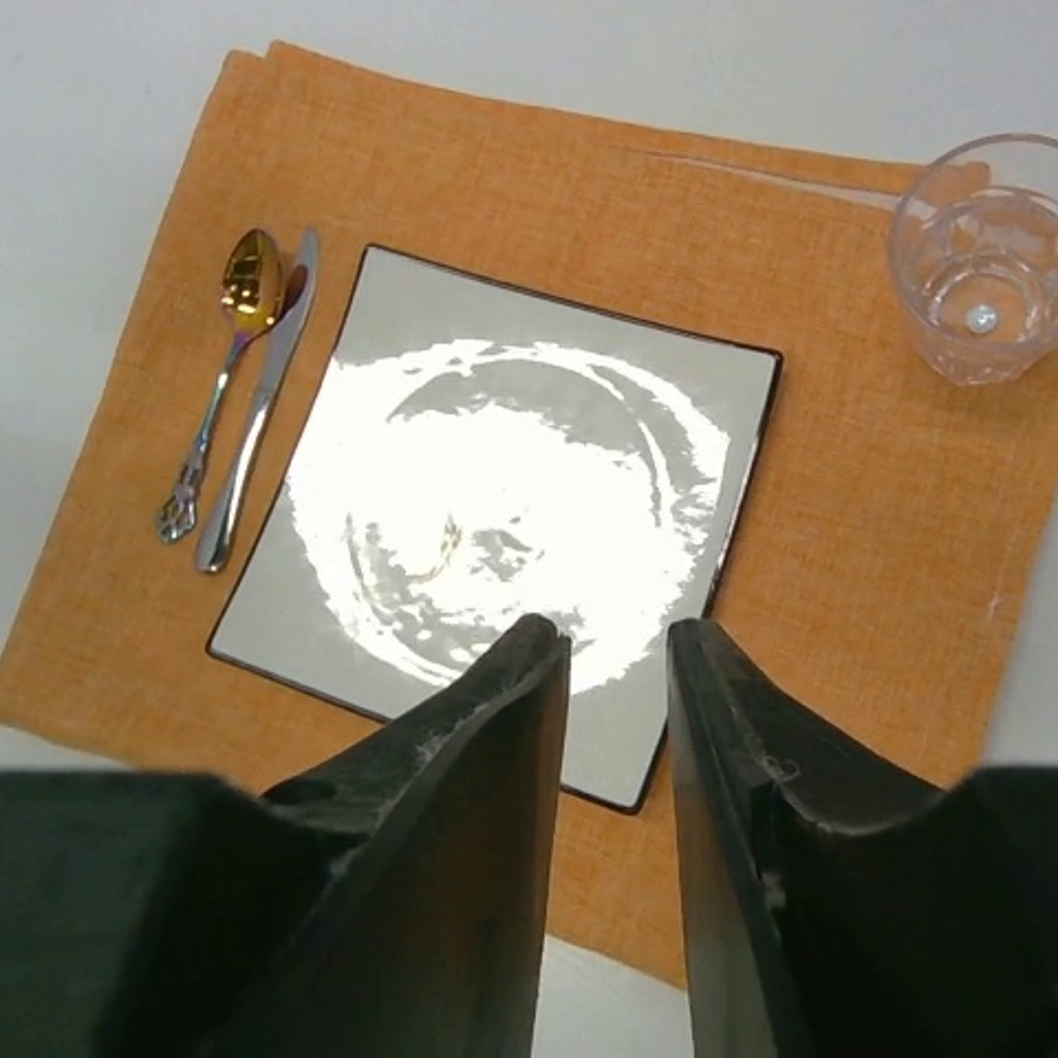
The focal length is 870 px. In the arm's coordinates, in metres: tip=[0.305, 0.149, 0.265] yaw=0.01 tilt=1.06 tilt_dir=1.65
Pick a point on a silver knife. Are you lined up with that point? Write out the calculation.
Silver knife: at (210, 556)
Where the gripper would land, going straight down: (689, 666)
Offset right in the image ≈ -0.237 m
Offset up in the image ≈ 0.052 m
Image right, in the arm's axes = (cos(yaw), sin(yaw)) = (cos(0.01), sin(0.01)) = (1.000, 0.010)
Image up, in the arm's axes = (-sin(yaw), cos(yaw)) = (-0.010, 1.000)
Move = offset right × image right + offset up × image up = -0.237 × (1.000, 0.010) + 0.052 × (-0.010, 1.000) = (-0.238, 0.050) m
Goal = tip + move = (0.305, 0.149) + (-0.238, 0.050) = (0.067, 0.199) m
Distance to move = √((-0.238)² + 0.050²) = 0.243 m
Lined up (within 0.02 m)? 0.243 ≥ 0.02, so no
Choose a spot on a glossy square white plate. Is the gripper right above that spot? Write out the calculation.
Glossy square white plate: at (510, 452)
Where the gripper would land, going straight down: (689, 666)
Offset right in the image ≈ -0.085 m
Offset up in the image ≈ 0.101 m
Image right, in the arm's axes = (cos(yaw), sin(yaw)) = (cos(0.01), sin(0.01)) = (1.000, 0.010)
Image up, in the arm's axes = (-sin(yaw), cos(yaw)) = (-0.010, 1.000)
Move = offset right × image right + offset up × image up = -0.085 × (1.000, 0.010) + 0.101 × (-0.010, 1.000) = (-0.086, 0.100) m
Goal = tip + move = (0.305, 0.149) + (-0.086, 0.100) = (0.219, 0.249) m
Distance to move = √((-0.086)² + 0.100²) = 0.132 m
Lined up (within 0.02 m)? 0.132 ≥ 0.02, so no
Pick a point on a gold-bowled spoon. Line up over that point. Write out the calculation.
Gold-bowled spoon: at (250, 298)
Where the gripper would land, going straight down: (689, 666)
Offset right in the image ≈ -0.224 m
Offset up in the image ≈ 0.186 m
Image right, in the arm's axes = (cos(yaw), sin(yaw)) = (cos(0.01), sin(0.01)) = (1.000, 0.010)
Image up, in the arm's axes = (-sin(yaw), cos(yaw)) = (-0.010, 1.000)
Move = offset right × image right + offset up × image up = -0.224 × (1.000, 0.010) + 0.186 × (-0.010, 1.000) = (-0.226, 0.184) m
Goal = tip + move = (0.305, 0.149) + (-0.226, 0.184) = (0.079, 0.333) m
Distance to move = √((-0.226)² + 0.184²) = 0.291 m
Lined up to begin with (within 0.02 m)? 0.291 ≥ 0.02, so no
